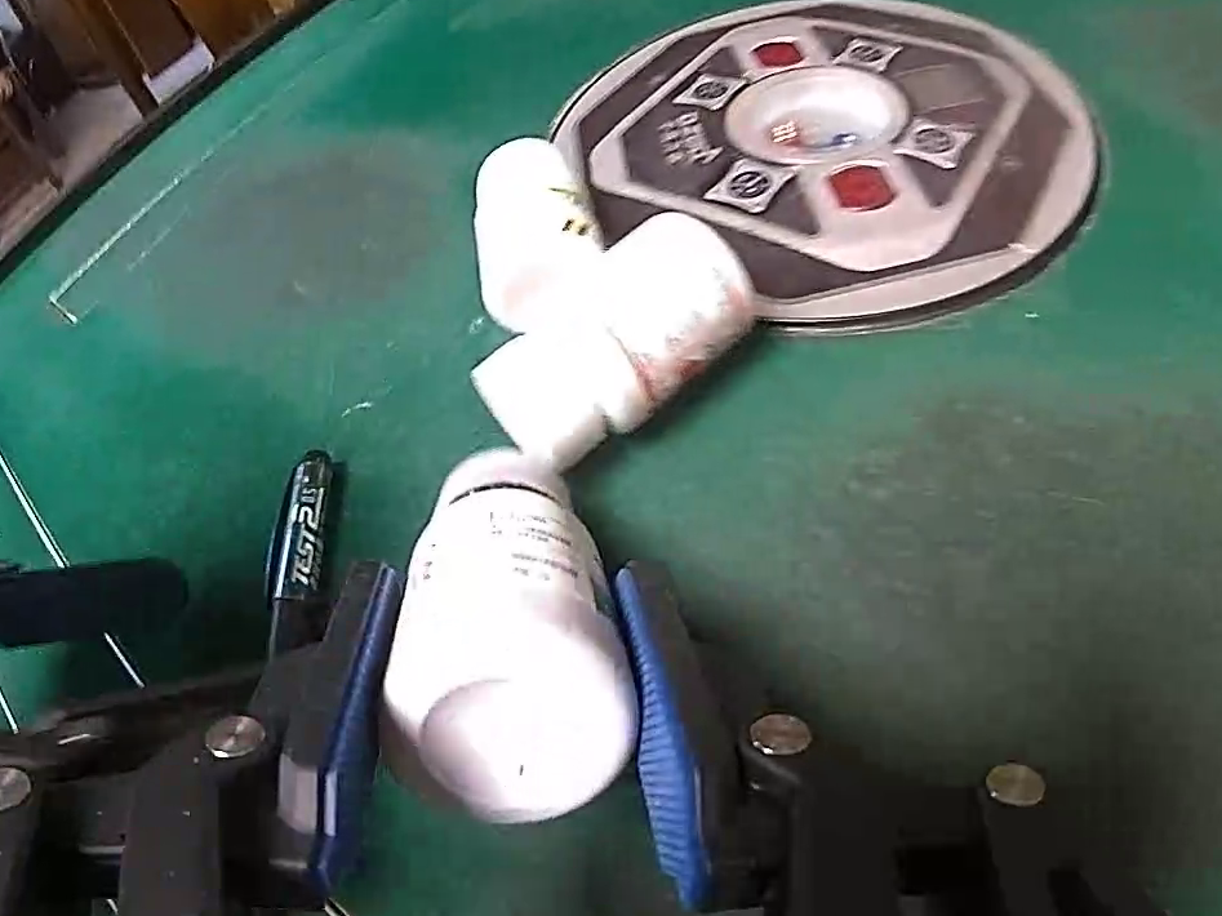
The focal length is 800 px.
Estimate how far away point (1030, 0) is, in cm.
25.5
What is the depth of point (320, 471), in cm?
20.4
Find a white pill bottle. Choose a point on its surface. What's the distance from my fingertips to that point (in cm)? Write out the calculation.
Where the fingertips would meet: pixel (514, 593), depth ≈ 12.9 cm
White pill bottle: pixel (507, 690), depth ≈ 9.2 cm
Ahead = object depth - fingertip depth = 9.2 - 12.9 = -3.7 cm
Right of the fingertips ≈ -0.1 cm
Down from the fingertips ≈ 0.2 cm
Straight-line distance = √(ahead² + right² + down²) = √((-3.7)² + (-0.1)² + 0.2²) = 3.7 cm
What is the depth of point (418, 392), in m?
0.223
